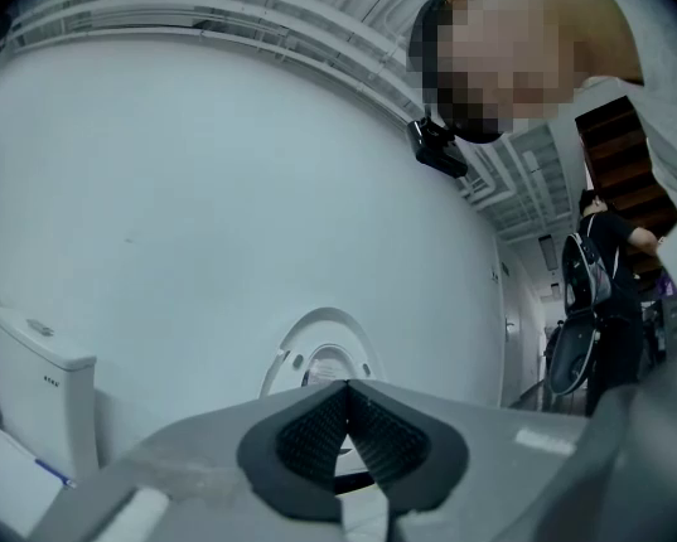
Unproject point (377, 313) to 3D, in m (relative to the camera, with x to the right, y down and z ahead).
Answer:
(0.163, 0.176, 0.768)

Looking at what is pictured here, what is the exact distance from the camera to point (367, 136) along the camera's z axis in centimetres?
111.1

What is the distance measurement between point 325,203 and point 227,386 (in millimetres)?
753

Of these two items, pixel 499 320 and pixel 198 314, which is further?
pixel 499 320

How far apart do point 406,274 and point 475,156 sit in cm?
139.6

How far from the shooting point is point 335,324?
628 millimetres

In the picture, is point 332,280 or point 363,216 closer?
point 332,280

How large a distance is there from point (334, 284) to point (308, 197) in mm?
373

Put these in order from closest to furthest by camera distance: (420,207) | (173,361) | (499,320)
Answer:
(173,361) → (420,207) → (499,320)

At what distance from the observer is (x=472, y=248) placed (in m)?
1.484

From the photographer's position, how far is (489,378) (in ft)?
3.939

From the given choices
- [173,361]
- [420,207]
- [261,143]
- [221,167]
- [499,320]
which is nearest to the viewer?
[173,361]

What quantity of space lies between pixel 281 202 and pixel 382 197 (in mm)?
567

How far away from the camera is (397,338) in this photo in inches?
30.98

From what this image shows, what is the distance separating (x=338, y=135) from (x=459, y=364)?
156.0cm

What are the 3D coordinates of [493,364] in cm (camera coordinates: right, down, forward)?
(137.7, 81.3, 128.4)

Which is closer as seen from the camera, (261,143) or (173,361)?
(173,361)

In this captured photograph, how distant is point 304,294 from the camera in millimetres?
635

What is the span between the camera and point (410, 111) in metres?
1.256

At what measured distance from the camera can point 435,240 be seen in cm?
116.3

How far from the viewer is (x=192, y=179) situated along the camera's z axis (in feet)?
1.769

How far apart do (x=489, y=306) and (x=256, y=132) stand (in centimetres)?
209.9

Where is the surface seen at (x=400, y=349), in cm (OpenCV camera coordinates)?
(27.5, 34.9, 77.8)
